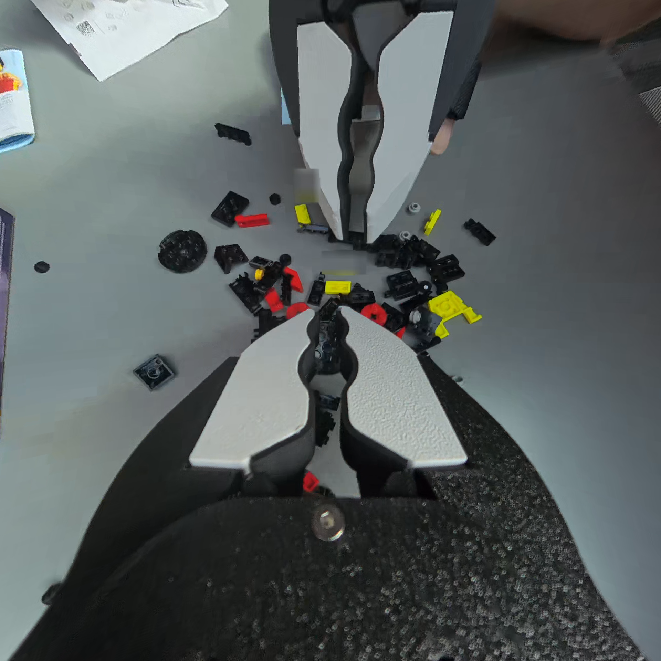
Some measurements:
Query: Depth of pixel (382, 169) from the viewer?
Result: Close to 13.7 centimetres.
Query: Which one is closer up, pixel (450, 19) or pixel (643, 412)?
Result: Pixel (450, 19) sits closer.
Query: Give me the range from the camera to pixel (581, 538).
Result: 14.1 centimetres.
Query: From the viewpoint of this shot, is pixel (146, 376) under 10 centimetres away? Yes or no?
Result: No
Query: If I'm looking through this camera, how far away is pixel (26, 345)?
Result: That's 17.5 centimetres.
